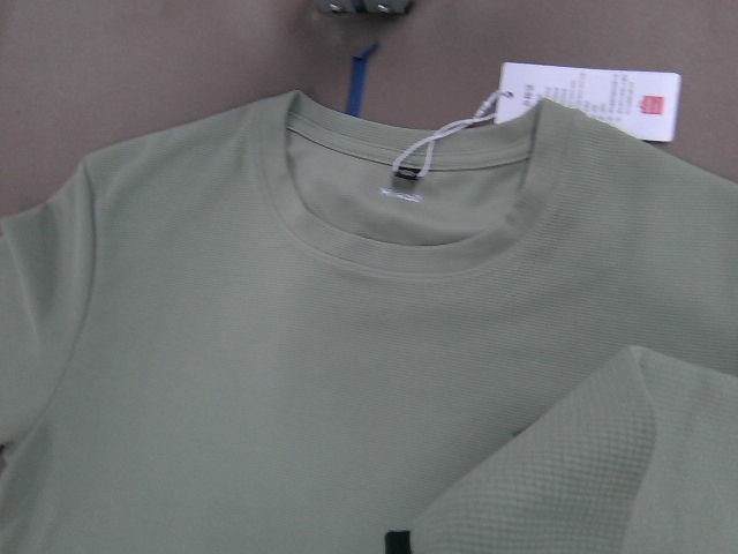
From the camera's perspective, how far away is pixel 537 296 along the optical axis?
1.042 feet

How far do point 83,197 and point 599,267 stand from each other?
361 mm

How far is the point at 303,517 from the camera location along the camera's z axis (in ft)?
1.099

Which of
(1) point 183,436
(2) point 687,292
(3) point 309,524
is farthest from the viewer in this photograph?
(1) point 183,436

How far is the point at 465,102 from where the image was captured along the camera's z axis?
0.339 metres

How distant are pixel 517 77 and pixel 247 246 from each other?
206 mm

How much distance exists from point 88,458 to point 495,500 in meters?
0.316

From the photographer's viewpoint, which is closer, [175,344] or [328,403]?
[328,403]

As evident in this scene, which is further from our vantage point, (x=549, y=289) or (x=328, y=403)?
(x=328, y=403)

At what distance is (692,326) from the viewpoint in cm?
29.8

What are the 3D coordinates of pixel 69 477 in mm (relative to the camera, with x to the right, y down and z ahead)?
(-213, 143, 376)

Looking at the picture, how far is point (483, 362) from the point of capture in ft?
1.052

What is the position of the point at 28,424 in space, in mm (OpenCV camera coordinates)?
(-250, 109, 388)

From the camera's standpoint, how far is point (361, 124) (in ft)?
1.157

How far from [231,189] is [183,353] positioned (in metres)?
0.117

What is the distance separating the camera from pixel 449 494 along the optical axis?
182mm

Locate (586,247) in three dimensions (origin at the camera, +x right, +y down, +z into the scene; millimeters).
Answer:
(127, -16, 314)

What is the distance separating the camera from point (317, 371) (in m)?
0.343

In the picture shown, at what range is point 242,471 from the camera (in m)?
0.347

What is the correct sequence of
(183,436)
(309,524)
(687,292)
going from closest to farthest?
1. (687,292)
2. (309,524)
3. (183,436)

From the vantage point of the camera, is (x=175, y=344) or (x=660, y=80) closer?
(x=660, y=80)

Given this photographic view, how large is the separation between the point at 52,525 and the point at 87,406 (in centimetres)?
8.7

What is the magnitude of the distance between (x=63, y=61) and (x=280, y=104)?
0.189 m
